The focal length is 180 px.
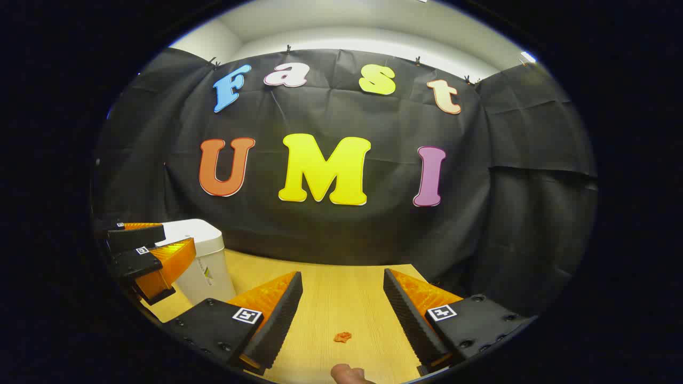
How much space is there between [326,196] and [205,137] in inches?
27.44

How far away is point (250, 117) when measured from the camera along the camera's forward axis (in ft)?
2.030

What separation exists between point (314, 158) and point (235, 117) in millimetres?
466

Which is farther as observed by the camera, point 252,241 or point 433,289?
point 252,241

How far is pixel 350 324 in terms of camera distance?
37.0 cm

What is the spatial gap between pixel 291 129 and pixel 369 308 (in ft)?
2.667

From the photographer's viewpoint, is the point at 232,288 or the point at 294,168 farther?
the point at 294,168

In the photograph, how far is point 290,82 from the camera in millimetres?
629

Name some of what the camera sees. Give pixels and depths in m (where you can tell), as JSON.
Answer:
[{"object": "bin", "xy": [200, 261]}, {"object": "small reddish crumpled paper", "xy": [342, 336]}, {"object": "desktop", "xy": [341, 288], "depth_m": 0.560}]

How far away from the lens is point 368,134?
2.195 ft

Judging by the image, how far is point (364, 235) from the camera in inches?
28.14

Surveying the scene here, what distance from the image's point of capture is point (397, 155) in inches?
26.89

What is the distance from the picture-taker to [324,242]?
0.713 m

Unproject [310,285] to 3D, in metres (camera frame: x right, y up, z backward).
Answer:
(-0.118, -0.373, -0.563)

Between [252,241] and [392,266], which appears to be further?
[392,266]

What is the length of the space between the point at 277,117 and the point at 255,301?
2.488 feet

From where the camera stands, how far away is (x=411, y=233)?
28.71 inches

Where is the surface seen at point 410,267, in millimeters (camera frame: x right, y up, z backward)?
(332, -385, -728)
